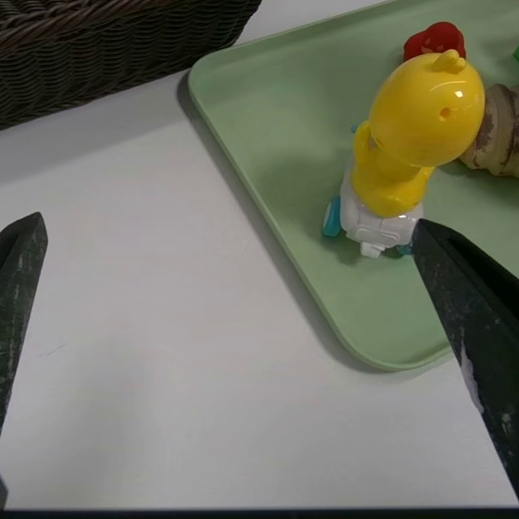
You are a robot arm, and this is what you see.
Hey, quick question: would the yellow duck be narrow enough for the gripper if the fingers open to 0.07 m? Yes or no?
Yes.

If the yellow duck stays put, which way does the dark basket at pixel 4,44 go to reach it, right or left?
right

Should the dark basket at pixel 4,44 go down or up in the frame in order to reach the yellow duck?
down

